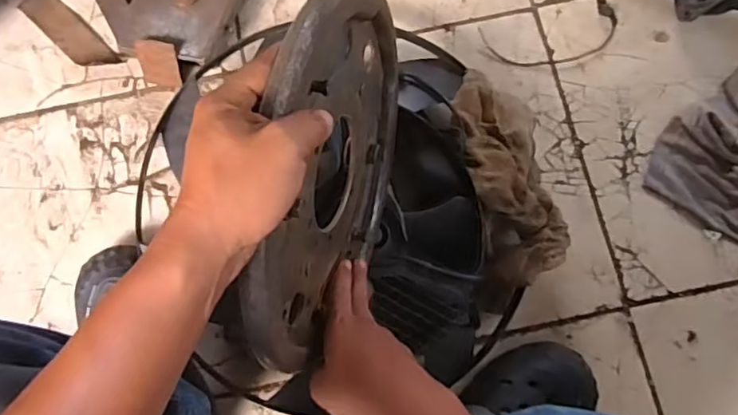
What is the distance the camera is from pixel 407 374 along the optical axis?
0.428 metres

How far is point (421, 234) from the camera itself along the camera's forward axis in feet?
2.127

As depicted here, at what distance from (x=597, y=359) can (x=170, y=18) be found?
0.667 metres

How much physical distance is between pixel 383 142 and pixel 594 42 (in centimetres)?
39.4

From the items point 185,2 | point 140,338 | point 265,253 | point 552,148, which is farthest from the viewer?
point 552,148

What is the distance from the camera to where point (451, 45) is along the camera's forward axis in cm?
79.7

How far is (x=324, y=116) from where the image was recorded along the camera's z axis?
342 millimetres

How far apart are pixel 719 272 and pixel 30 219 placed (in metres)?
0.855

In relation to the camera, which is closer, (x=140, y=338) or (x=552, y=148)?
(x=140, y=338)

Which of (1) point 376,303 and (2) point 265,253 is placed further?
(1) point 376,303

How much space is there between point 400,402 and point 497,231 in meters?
0.343

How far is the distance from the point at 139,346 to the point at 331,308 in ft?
0.746

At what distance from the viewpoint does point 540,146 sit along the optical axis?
78.8 centimetres

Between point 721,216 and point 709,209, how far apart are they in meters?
0.015

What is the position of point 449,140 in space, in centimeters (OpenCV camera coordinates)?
(8.7, -7.6, 66.1)

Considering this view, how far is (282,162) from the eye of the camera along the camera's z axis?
0.293 m

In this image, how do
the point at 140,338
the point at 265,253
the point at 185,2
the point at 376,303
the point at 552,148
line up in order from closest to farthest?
the point at 140,338 → the point at 265,253 → the point at 376,303 → the point at 185,2 → the point at 552,148

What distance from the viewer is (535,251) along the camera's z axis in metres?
0.697

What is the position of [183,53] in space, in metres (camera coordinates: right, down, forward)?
(-0.237, -0.197, 0.717)

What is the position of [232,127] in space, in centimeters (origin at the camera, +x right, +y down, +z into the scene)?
(-7.1, -4.2, 29.7)

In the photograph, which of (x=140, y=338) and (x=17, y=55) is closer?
(x=140, y=338)

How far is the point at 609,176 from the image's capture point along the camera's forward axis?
2.571 ft

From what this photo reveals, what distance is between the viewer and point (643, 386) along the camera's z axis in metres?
0.743
